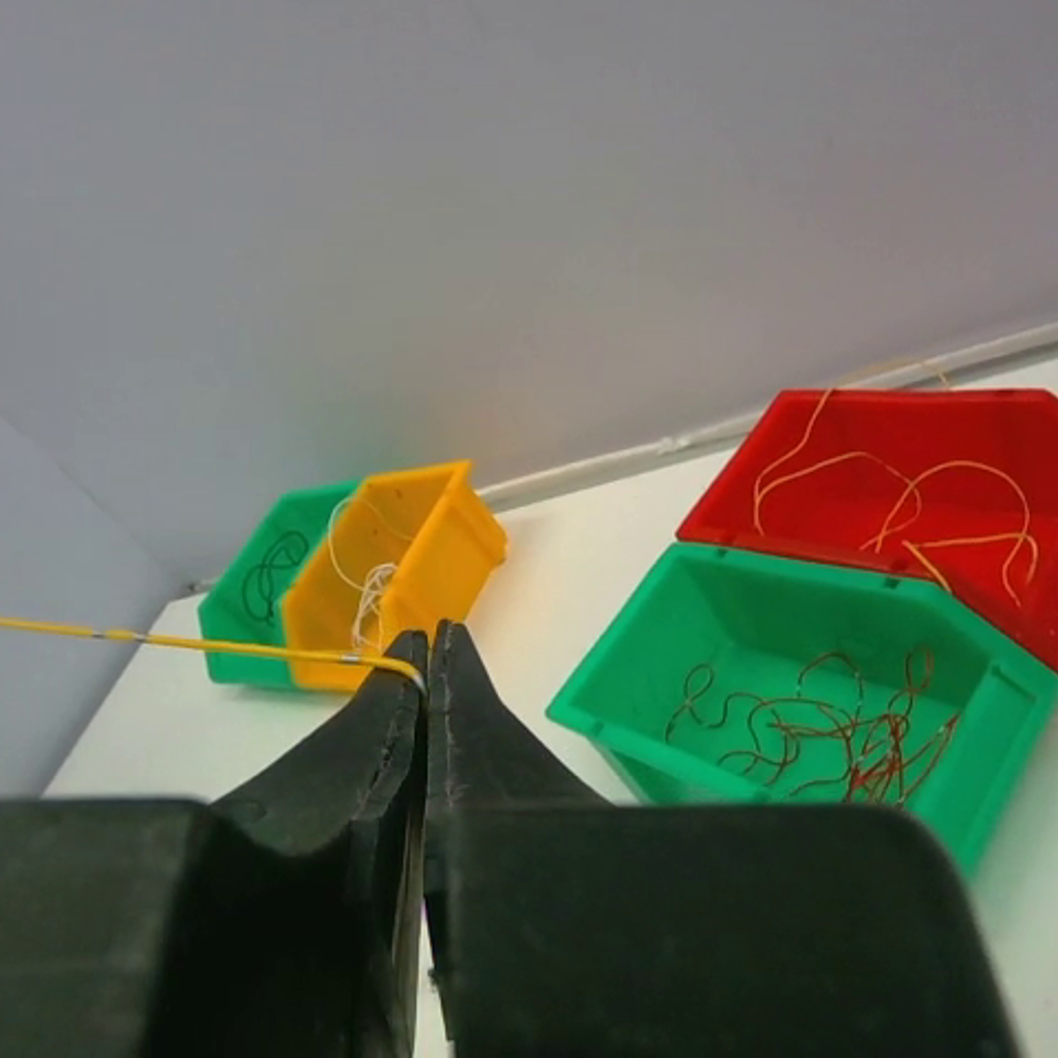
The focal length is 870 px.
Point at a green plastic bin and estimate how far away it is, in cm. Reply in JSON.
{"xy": [743, 616], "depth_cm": 46.0}
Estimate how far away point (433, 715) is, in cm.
10.2
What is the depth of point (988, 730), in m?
0.343
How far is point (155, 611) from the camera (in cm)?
101.0
